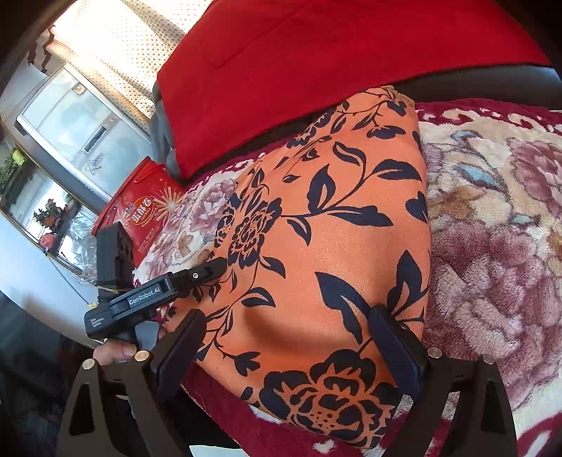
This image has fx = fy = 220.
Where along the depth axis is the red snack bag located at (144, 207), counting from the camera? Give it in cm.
54.5
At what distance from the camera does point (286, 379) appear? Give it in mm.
110
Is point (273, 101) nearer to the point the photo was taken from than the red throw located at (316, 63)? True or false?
False.
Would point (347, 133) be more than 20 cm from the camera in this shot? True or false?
False.
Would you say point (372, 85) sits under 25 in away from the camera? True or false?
True.
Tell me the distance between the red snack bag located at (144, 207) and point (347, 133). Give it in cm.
60.9
